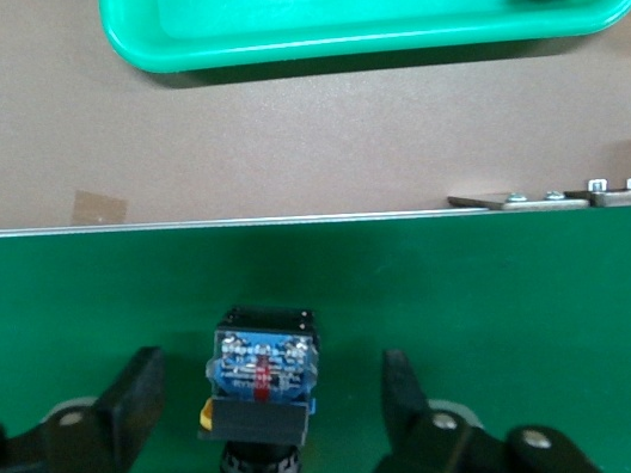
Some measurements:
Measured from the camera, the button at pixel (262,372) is fourteen centimetres away.
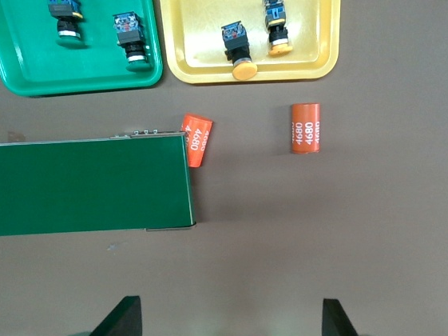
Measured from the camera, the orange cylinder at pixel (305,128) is fifty centimetres away.
